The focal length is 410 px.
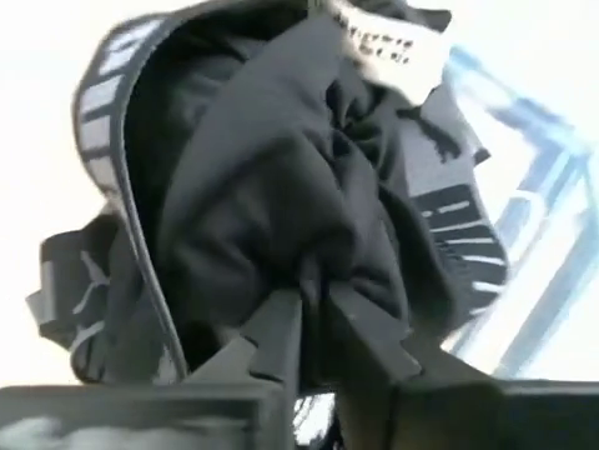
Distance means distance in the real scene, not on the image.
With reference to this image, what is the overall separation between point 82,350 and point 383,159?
0.416 ft

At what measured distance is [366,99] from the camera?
128 mm

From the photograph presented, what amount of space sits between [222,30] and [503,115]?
0.20 m

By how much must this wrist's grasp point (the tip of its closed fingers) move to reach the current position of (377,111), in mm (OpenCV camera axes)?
(20, -54, 18)

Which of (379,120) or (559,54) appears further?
(559,54)

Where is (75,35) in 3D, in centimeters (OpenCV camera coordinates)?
(-12.5, -10.6, 21.6)

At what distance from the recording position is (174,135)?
111 millimetres

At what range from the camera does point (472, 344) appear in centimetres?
26.4

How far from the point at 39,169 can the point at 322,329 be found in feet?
0.69

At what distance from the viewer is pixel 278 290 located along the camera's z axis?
0.315 ft

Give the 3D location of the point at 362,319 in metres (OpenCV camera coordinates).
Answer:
(0.012, 0.018, 0.079)

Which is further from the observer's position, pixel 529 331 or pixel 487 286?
pixel 529 331

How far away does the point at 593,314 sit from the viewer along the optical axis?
0.895 feet

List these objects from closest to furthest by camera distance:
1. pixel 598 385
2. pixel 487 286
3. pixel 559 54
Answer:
pixel 598 385 → pixel 487 286 → pixel 559 54

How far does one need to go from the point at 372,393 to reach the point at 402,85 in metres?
0.10

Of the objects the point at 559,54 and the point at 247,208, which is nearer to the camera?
the point at 247,208

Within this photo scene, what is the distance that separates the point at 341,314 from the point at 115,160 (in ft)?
0.22

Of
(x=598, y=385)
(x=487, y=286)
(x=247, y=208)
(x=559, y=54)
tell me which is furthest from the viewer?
(x=559, y=54)

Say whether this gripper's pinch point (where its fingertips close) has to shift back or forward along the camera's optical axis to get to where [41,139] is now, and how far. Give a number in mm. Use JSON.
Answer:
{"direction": "forward", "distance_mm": 114}

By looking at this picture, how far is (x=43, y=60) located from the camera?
0.21m

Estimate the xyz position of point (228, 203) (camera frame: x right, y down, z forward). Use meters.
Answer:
(-0.018, -0.006, 0.101)

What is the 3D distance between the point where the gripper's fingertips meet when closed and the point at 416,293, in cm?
3.4

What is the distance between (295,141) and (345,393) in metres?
0.06

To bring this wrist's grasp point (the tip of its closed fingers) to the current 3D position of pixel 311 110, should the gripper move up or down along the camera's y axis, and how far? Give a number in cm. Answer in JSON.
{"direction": "up", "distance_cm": 4.9}

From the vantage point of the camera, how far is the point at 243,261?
0.335 ft

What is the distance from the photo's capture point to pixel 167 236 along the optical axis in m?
0.10

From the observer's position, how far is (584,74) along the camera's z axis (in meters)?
0.26
